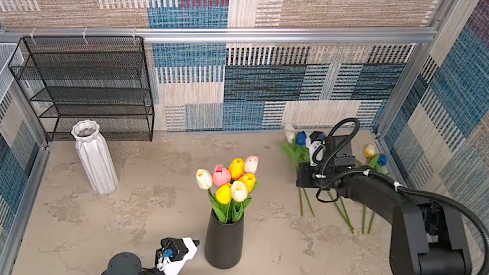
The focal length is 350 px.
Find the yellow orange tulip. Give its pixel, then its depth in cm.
(236, 166), 72.2 cm
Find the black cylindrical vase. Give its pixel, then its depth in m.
(227, 238), 0.886 m
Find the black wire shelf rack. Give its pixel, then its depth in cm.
(116, 98), 117.3 cm
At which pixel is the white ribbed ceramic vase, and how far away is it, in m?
(108, 180), 1.043 m
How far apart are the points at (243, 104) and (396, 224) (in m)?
0.738
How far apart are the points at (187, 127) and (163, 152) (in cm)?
14.6
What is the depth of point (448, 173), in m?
0.959
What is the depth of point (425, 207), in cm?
56.0
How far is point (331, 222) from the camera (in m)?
1.016
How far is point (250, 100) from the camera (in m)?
1.193
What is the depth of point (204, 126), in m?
1.267
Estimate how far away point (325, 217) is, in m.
1.023
